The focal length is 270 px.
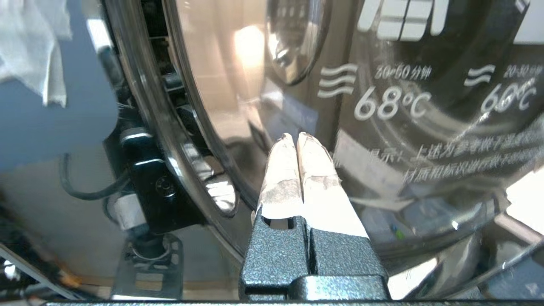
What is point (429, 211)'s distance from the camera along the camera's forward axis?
51.9 centimetres

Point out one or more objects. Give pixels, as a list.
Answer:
- dryer door (382, 128)

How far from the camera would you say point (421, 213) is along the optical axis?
1.766 feet

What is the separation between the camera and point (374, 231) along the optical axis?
0.67 m
